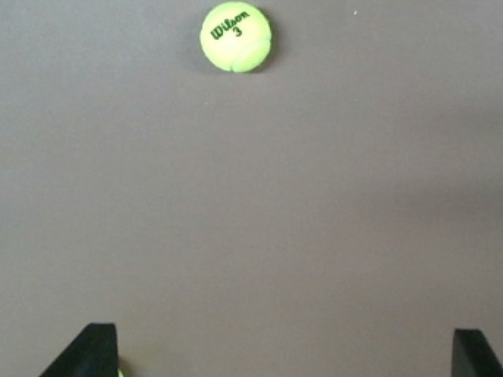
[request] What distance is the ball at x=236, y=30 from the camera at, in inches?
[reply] 21 in
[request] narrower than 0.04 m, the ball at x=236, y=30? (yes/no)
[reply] No
